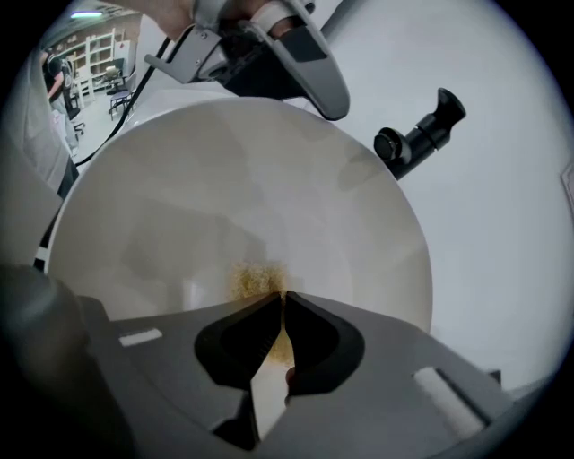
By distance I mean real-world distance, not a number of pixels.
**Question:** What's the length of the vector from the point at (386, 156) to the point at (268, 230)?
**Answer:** It comes to 136 millimetres.

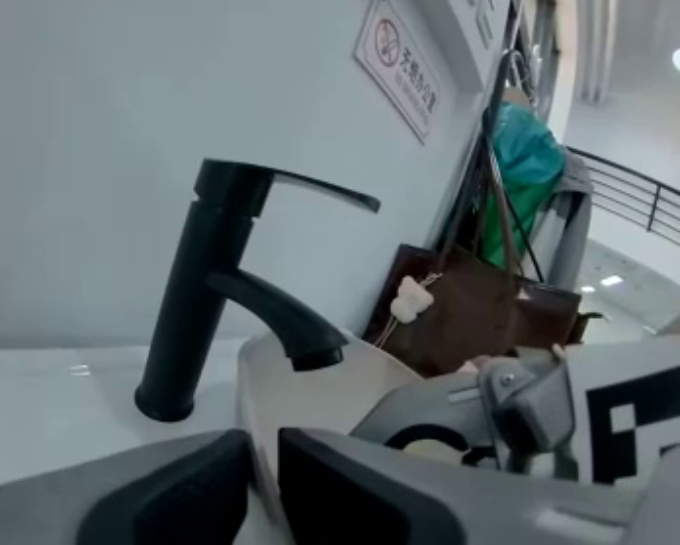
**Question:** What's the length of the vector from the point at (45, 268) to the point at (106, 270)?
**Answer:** It comes to 49 millimetres.

